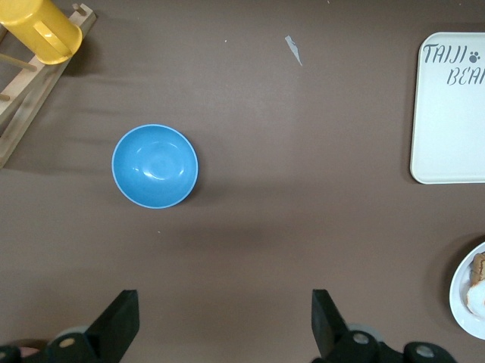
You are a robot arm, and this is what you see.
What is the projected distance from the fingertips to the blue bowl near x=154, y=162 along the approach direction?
approximately 34.5 centimetres
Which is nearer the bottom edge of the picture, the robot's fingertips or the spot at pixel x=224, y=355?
the spot at pixel x=224, y=355
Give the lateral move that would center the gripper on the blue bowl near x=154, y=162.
left by 14.6 centimetres
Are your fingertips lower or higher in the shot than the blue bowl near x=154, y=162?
lower
